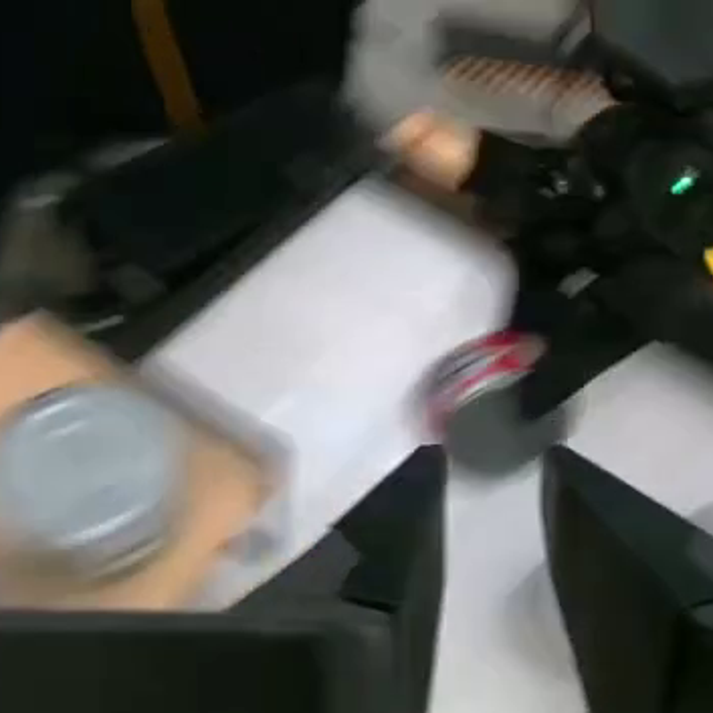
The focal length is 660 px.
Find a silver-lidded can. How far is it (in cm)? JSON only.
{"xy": [87, 453], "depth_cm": 31.0}
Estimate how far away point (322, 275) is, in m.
0.698
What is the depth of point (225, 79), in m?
1.567
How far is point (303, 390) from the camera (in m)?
0.608
